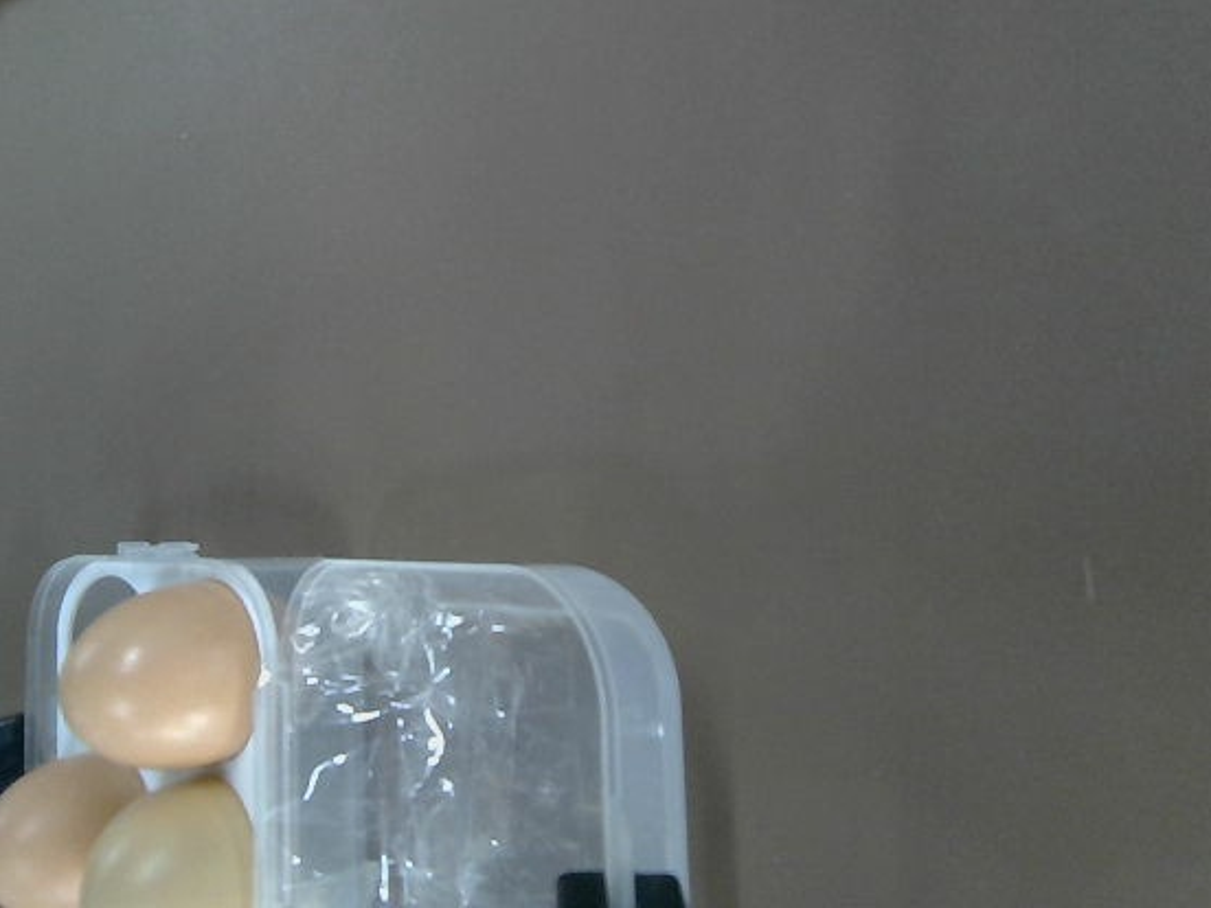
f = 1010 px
(1) In the real world, how wide is the egg at pixel 161,676?
A. 0.6 cm
B. 2.3 cm
C. 4.6 cm
D. 1.1 cm
Solution: C. 4.6 cm
(2) what is distance of the egg at pixel 161,676 to the camera
A. 23.0 cm
B. 36.5 cm
C. 9.1 cm
D. 14.5 cm
Solution: A. 23.0 cm
